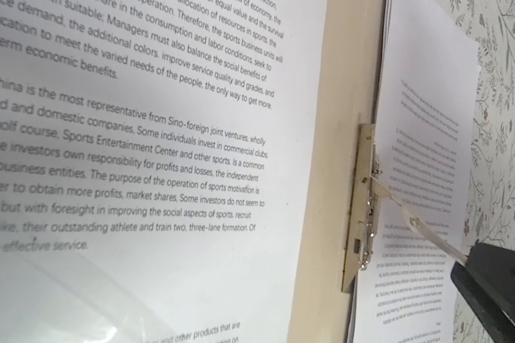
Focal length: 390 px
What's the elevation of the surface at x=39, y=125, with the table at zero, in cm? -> around 0.0 centimeters
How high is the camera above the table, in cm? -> around 12.1 centimeters
